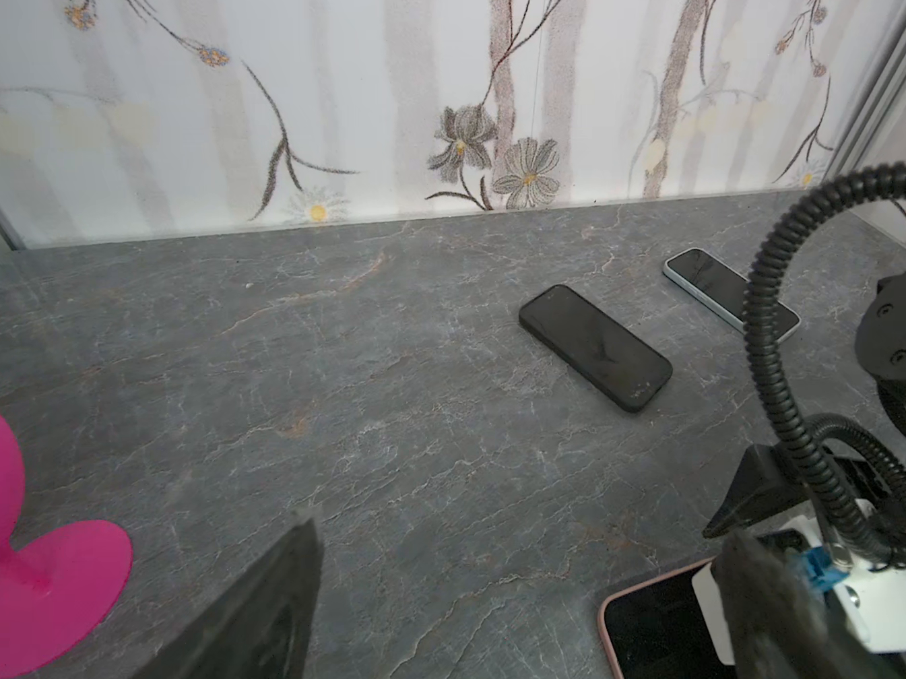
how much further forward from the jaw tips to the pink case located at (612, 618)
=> That'd be 0.100 m.
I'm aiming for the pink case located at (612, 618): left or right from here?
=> Right, that's it.
